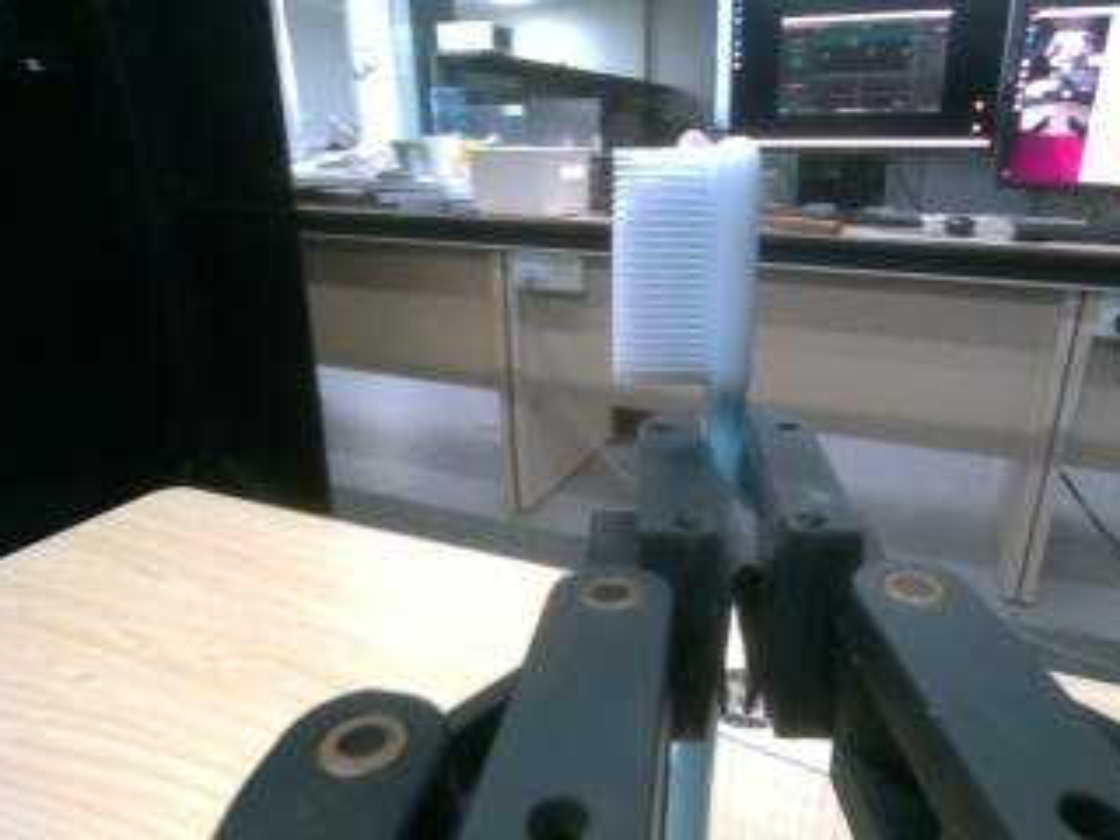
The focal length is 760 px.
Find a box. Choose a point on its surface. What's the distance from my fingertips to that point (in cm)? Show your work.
Where the fingertips would meet: pixel (706, 478), depth ≈ 11.2 cm
Box: pixel (530, 183), depth ≈ 163.5 cm
Ahead = object depth − fingertip depth = 163.5 − 11.2 = 152.3 cm
Right of the fingertips ≈ -25.6 cm
Down from the fingertips ≈ -52.4 cm
Distance = √(ahead² + right² + down²) = √(152.3² + (-25.6)² + (-52.4)²) = 163.1 cm
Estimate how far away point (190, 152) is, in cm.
128.8
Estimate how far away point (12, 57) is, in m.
1.135
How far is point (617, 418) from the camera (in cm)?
237.1
